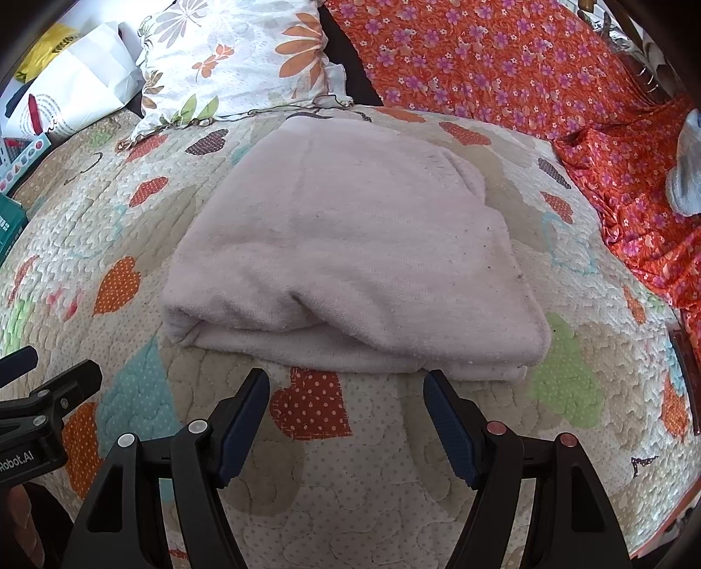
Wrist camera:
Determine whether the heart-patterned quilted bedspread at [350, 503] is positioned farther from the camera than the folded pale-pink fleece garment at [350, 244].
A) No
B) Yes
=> A) No
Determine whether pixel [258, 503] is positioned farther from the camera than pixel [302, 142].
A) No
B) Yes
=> A) No
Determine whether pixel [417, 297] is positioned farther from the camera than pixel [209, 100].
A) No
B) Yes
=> A) No
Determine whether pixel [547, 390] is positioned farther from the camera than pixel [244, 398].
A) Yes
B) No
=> A) Yes
